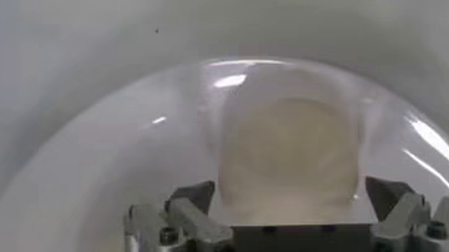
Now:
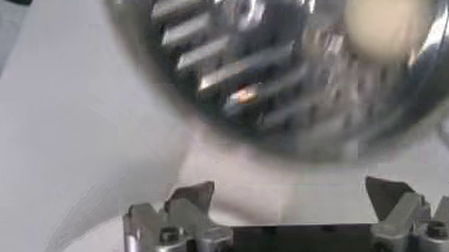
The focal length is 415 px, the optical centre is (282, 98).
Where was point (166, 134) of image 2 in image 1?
out of view
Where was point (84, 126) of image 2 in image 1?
out of view
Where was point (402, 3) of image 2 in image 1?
out of view
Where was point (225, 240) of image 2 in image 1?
on the gripper
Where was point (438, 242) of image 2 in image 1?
on the gripper
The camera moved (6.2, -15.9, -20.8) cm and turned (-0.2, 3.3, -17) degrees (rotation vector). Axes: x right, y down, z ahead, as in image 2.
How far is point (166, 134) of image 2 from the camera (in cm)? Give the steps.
Match in image 1: out of view, so can't triangulate
Depth ≈ 47.2 cm
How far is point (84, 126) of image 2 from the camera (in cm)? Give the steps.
Match in image 1: out of view, so can't triangulate
Depth ≈ 45.6 cm
